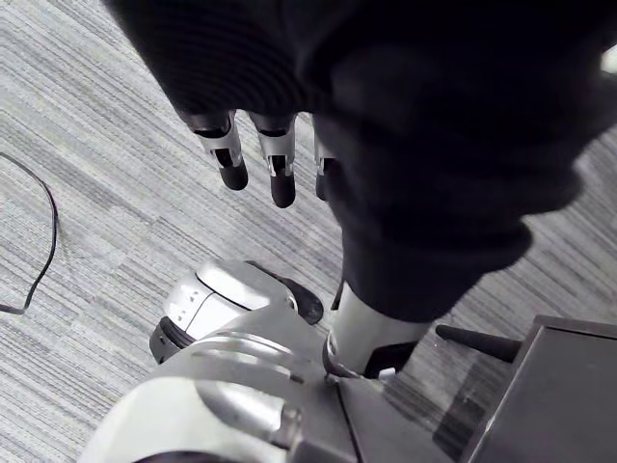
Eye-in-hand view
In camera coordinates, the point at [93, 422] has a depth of 0.504 metres.
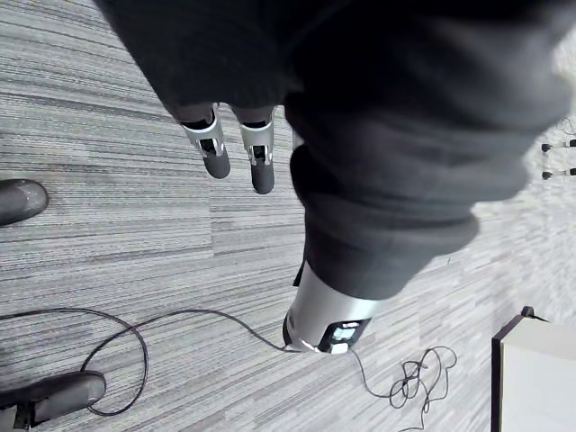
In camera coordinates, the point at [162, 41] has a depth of 0.069 metres.
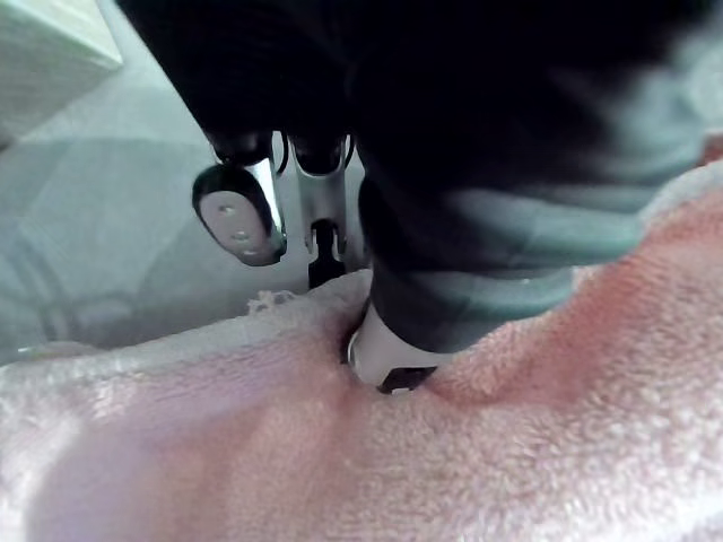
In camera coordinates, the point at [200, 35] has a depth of 0.061 metres.
